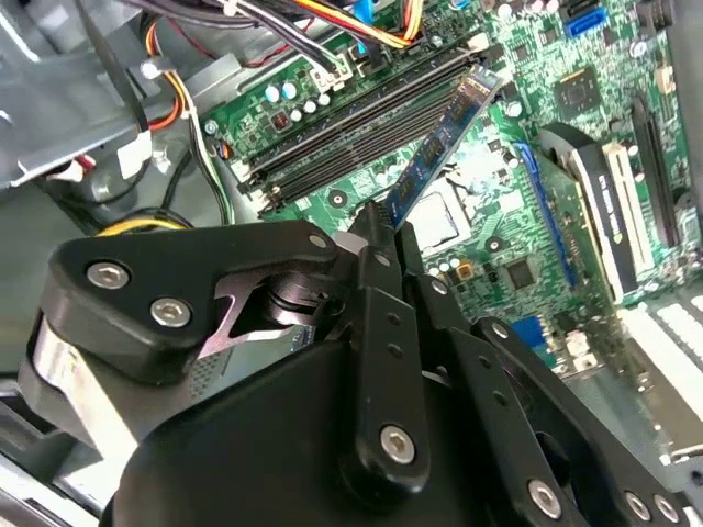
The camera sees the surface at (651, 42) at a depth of 22.3 cm.
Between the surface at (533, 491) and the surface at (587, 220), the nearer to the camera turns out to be the surface at (533, 491).
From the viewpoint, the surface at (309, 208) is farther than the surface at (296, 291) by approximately 16.3 cm.
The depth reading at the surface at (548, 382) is 10.8 cm.
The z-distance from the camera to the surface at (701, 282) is 29.0 cm.
